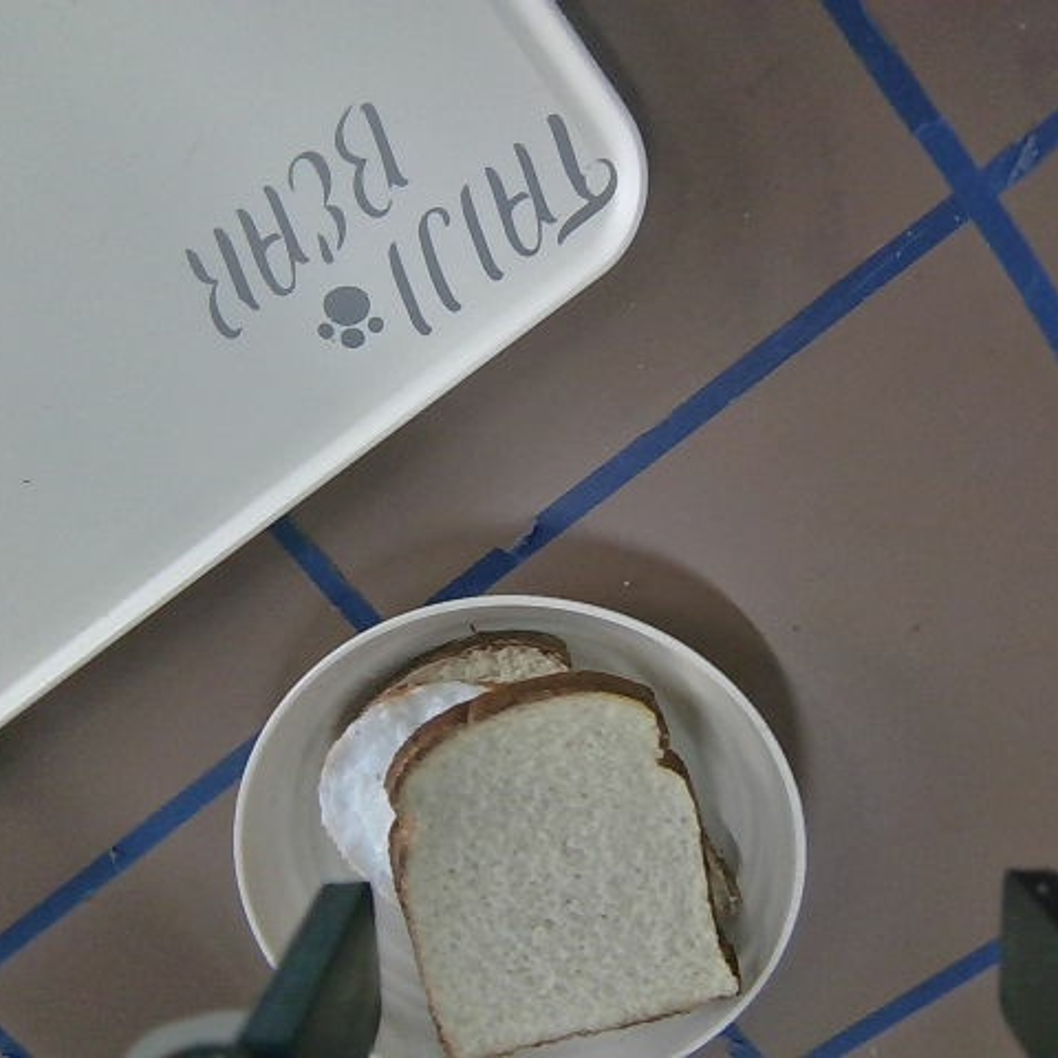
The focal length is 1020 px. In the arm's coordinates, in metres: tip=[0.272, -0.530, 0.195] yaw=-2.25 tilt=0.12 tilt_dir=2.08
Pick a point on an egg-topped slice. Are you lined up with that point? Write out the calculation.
Egg-topped slice: pixel (472, 657)
Where the gripper would land: (667, 580)
Offset right in the picture ≈ -0.066 m
Offset up in the picture ≈ -0.023 m
Picture right, in the arm's axes = (cos(yaw), sin(yaw)) = (cos(-2.25), sin(-2.25)) = (-0.628, -0.778)
Picture up, in the arm's axes = (-sin(yaw), cos(yaw)) = (0.778, -0.628)
Move = offset right * picture right + offset up * picture up = -0.066 * (-0.628, -0.778) + (-0.023) * (0.778, -0.628) = (0.024, 0.066) m
Goal = tip + move = (0.272, -0.530) + (0.024, 0.066) = (0.296, -0.464) m
Length of the move = sqrt(0.024^2 + 0.066^2) = 0.070 m
Lined up (within 0.02 m)? 0.070 >= 0.02, so no
